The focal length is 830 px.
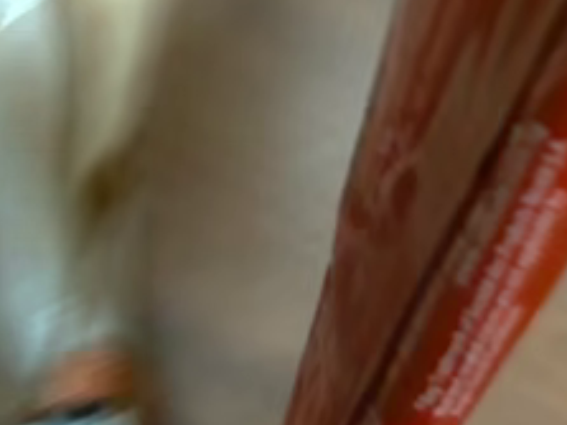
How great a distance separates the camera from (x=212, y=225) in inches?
6.30

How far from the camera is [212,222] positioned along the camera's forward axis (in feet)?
0.524

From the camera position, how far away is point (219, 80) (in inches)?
6.22

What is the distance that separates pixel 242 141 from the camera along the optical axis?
0.523 ft

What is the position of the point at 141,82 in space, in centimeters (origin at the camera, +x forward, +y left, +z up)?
(15.6, 2.6, 2.4)

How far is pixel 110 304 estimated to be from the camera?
0.521ft

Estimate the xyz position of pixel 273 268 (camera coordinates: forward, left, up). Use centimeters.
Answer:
(16.2, 0.2, -1.1)

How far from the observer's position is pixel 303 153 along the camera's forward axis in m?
0.161

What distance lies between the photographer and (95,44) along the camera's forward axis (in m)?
0.153

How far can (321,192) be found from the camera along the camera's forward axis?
0.532 feet

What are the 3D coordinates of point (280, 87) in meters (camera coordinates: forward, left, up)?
(0.159, 0.000, 0.024)

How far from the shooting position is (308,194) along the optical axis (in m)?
0.162
